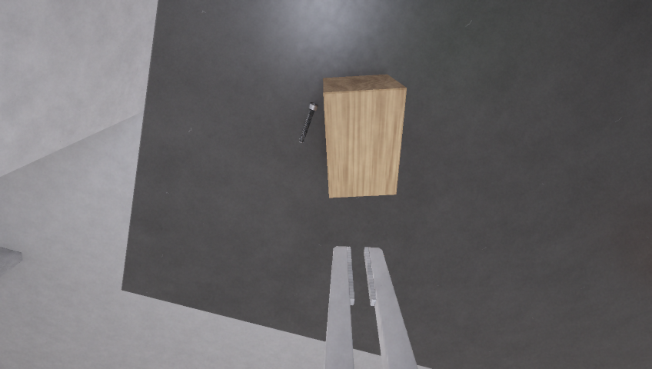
* **camera range to the spot at 264,97:** 27.0 centimetres.
* **z offset the spot at 38,296 from the block at 363,134:** 116.9 centimetres.
* **the bolt at 306,125 depth:** 27.9 centimetres.
* **camera range to the spot at 292,330:** 47.8 centimetres.
* **the spot at 364,367 camera depth:** 180.1 centimetres.
* **depth of the spot at 83,32:** 54.2 centimetres.
* **camera-to-spot at 119,287 distance:** 135.6 centimetres.
